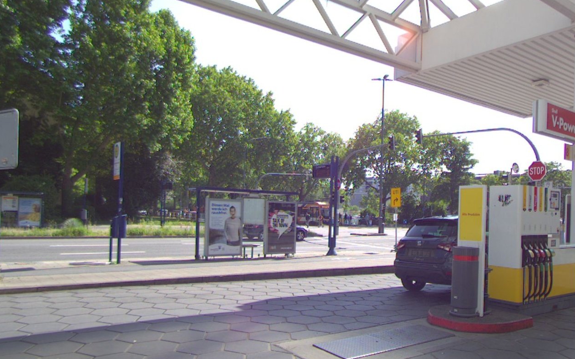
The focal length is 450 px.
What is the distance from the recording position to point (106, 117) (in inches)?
1474

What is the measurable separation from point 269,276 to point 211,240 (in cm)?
524

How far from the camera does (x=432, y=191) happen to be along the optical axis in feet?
231

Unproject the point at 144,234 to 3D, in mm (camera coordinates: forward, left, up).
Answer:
(24272, 7525, -2854)

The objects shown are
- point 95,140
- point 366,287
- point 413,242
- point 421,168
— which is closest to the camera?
point 413,242

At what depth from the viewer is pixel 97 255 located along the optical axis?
585 inches

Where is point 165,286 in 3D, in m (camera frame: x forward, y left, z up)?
(8.41, 2.26, -1.92)

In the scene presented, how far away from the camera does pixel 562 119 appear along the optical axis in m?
7.56

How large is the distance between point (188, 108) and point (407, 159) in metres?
38.2

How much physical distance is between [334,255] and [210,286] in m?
7.90

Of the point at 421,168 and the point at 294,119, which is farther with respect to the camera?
the point at 421,168

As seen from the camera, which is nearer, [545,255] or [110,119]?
[545,255]

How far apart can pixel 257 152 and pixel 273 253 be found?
44.0 m

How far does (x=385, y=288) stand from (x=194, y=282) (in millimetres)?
3782

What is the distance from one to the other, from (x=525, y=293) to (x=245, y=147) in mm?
50906

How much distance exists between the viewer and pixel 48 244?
18528 mm

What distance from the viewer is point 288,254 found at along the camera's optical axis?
1548cm

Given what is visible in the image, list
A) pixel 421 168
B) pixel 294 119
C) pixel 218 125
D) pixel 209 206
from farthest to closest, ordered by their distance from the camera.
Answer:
1. pixel 421 168
2. pixel 294 119
3. pixel 218 125
4. pixel 209 206

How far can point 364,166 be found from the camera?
74.2 meters

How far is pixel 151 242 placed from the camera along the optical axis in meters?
21.2

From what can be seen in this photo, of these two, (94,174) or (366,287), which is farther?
(94,174)

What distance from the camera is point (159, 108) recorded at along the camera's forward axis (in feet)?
130

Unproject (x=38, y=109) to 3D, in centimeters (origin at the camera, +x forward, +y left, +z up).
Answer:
(3555, 1865, 498)
